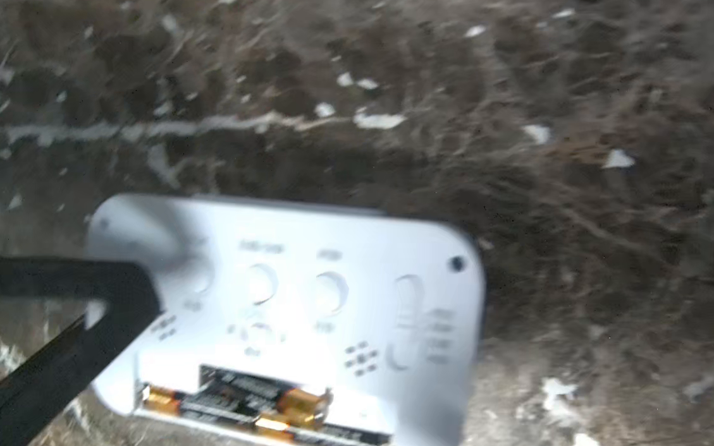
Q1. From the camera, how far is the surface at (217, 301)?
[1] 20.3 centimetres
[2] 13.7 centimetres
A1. 2

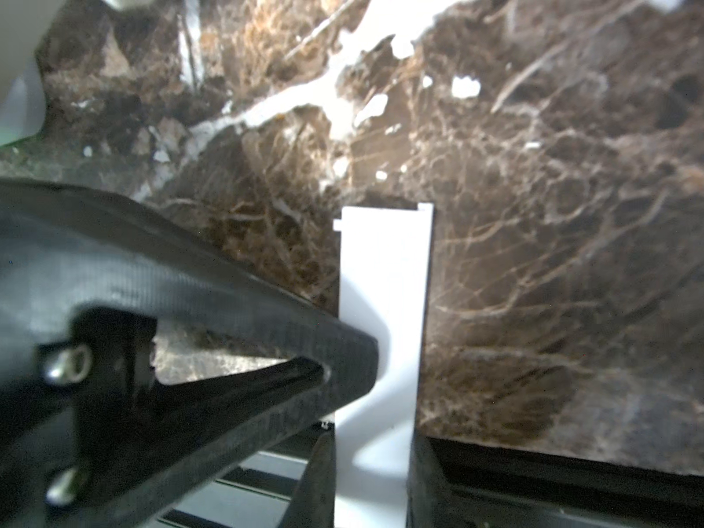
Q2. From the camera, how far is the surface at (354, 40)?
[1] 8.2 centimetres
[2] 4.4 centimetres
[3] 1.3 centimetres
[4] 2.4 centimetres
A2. 1

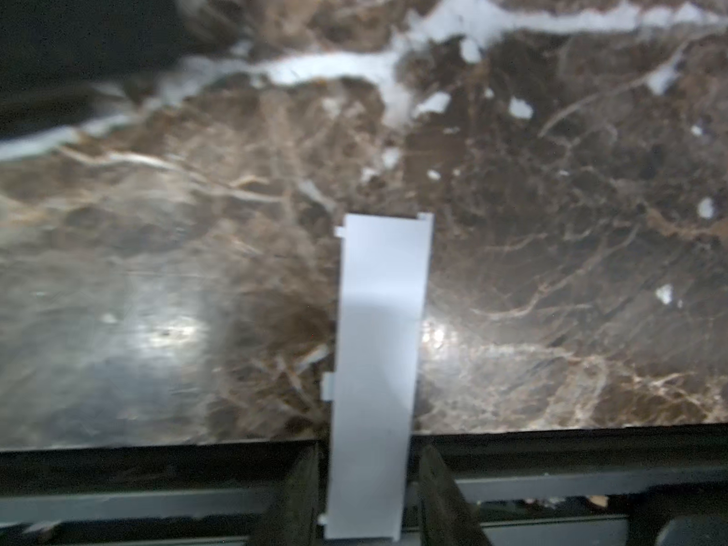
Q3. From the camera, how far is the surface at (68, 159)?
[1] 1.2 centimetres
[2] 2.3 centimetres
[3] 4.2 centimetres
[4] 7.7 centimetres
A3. 4

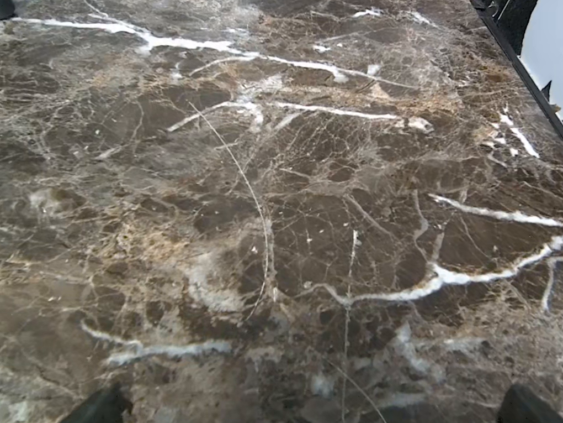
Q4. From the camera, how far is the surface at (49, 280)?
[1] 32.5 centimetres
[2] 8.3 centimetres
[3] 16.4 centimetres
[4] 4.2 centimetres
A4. 3

